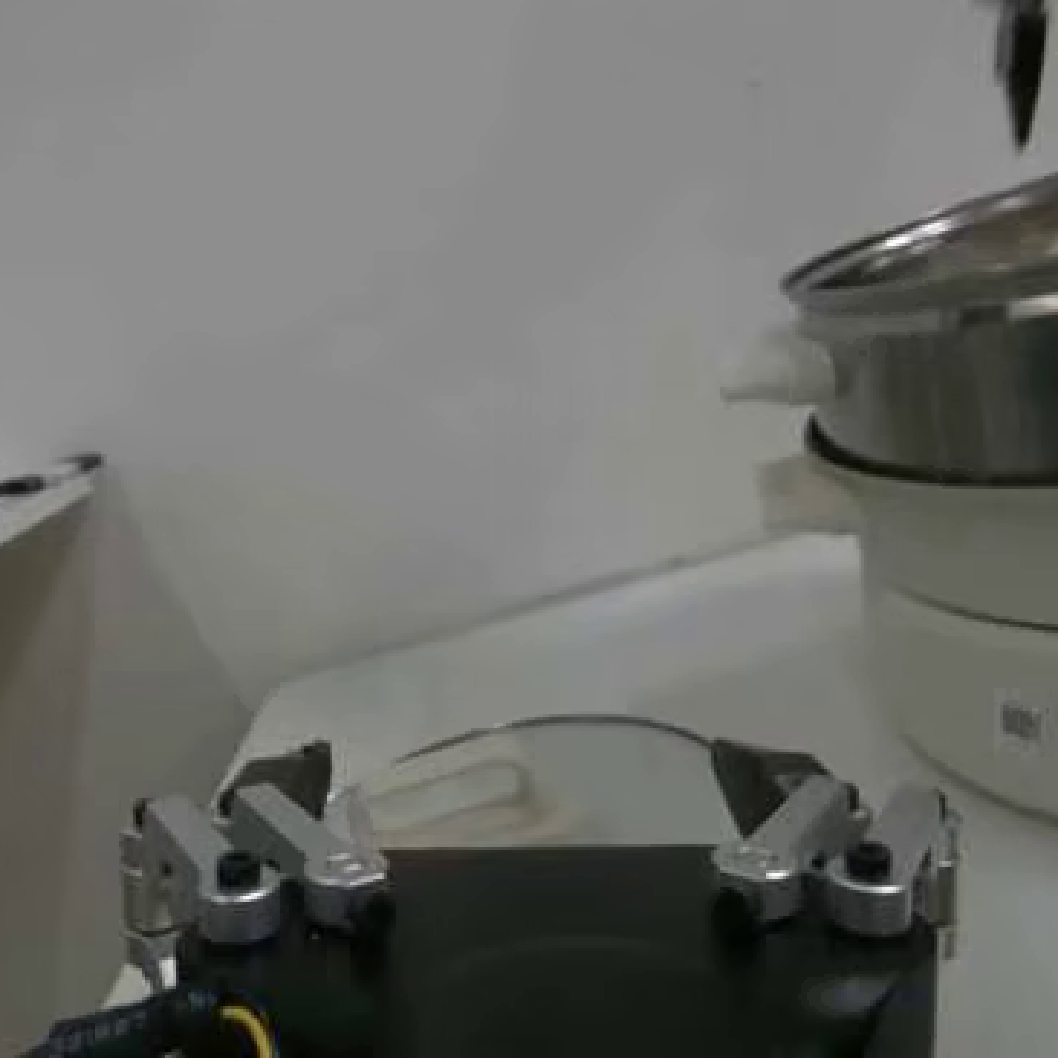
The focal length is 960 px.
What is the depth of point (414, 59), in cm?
65.5
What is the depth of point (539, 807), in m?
0.428
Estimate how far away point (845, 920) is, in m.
0.146
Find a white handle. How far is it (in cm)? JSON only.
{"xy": [784, 371], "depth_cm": 38.6}
